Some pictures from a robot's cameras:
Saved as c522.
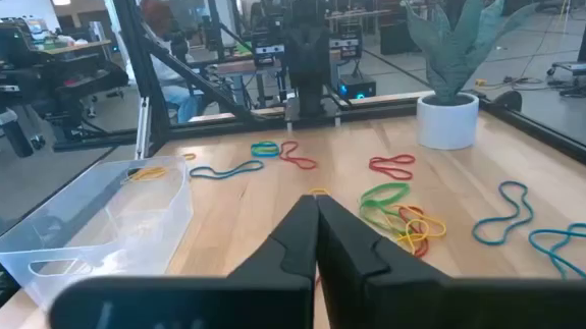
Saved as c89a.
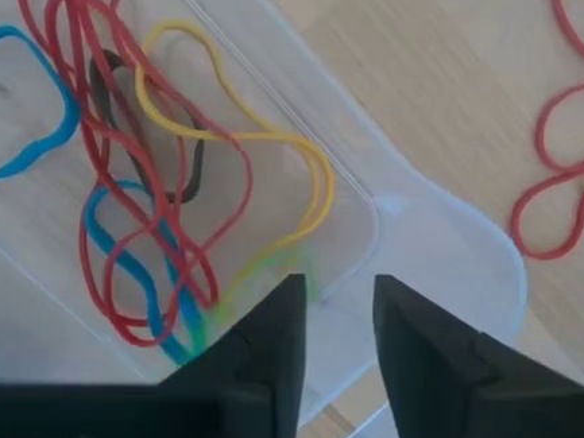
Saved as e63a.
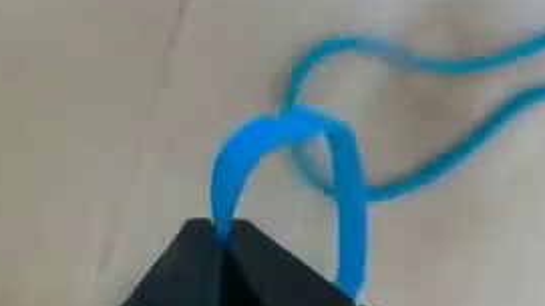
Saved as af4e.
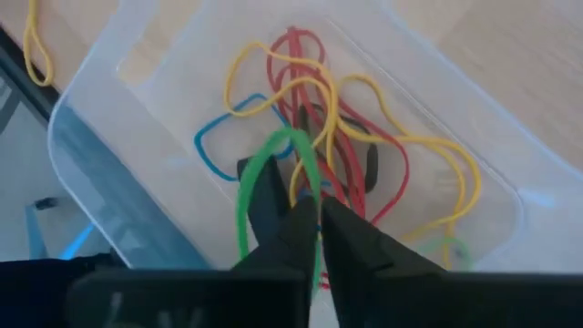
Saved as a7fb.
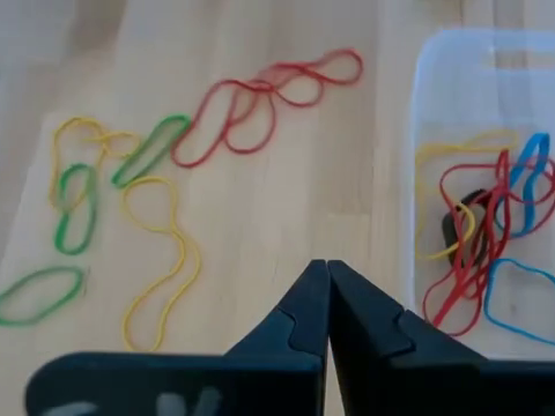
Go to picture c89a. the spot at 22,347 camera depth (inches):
7
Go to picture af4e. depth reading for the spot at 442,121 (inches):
6
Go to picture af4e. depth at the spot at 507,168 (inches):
6
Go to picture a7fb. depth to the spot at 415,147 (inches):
11
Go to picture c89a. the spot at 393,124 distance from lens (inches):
7
